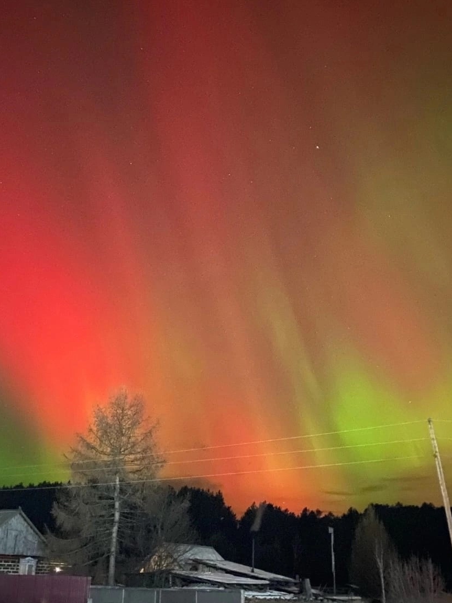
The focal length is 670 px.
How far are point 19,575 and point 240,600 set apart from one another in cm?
1015

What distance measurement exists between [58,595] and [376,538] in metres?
47.4

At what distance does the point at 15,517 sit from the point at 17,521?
34 cm

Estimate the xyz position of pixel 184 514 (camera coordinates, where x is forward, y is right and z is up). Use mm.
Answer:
(51222, -3237, -16570)

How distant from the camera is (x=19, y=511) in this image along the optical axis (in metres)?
42.8

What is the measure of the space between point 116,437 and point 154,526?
11567 millimetres

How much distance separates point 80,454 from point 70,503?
10.0 ft

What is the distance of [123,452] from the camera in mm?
40621

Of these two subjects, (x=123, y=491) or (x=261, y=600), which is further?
(x=123, y=491)

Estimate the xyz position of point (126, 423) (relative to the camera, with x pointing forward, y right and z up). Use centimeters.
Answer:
(4139, -627, -778)

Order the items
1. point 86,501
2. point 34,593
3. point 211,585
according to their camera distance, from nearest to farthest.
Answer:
1. point 34,593
2. point 86,501
3. point 211,585

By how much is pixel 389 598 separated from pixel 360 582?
4964 centimetres

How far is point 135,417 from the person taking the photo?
41.7 m

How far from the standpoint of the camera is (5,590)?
29527 millimetres

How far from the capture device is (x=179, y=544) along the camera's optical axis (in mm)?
48414

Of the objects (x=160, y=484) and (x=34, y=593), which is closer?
(x=34, y=593)

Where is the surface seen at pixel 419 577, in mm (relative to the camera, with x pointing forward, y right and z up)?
(26703, 7642, -11022)

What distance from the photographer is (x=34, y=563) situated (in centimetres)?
4233

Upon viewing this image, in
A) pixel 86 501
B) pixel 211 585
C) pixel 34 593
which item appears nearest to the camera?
pixel 34 593

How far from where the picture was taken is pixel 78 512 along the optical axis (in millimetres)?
40670

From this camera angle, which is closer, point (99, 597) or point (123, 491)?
point (99, 597)

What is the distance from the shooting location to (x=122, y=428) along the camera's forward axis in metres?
41.3

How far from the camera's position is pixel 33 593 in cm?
2891
